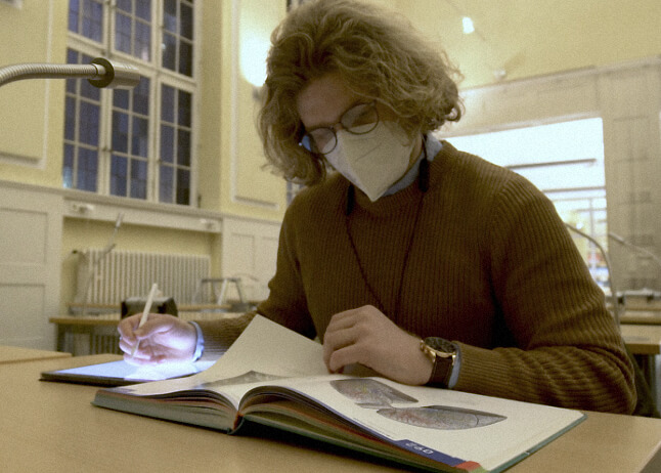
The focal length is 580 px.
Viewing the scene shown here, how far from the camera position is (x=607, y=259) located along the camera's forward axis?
1.95 meters

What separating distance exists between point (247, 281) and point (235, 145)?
4.22 feet

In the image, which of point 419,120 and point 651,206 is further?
point 651,206

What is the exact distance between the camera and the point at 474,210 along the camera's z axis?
1.04m

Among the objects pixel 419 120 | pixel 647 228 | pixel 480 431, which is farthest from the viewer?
pixel 647 228

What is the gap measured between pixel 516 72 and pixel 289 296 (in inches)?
252

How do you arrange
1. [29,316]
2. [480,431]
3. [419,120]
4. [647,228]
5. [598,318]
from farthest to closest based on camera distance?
[647,228] → [29,316] → [419,120] → [598,318] → [480,431]

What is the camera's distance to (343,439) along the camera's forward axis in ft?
1.67

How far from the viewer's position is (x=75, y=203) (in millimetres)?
4062

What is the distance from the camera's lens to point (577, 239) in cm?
963

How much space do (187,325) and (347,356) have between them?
47cm

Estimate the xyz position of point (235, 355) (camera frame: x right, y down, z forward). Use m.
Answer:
(-0.14, 0.18, 0.87)

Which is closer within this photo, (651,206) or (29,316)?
(29,316)

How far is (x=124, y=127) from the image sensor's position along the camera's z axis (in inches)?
190

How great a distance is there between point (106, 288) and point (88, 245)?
346 millimetres

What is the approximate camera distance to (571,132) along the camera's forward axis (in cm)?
767

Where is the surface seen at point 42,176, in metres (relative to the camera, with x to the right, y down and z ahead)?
(-1.93, -0.40, 3.91)

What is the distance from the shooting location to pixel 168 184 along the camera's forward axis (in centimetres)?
522

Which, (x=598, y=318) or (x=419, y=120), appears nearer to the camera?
(x=598, y=318)

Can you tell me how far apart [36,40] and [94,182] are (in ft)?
3.69

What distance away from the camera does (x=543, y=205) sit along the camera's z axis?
984 millimetres

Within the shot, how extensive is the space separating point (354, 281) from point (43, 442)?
69 cm

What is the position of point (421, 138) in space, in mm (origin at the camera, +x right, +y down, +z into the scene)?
(185, -200, 1193)
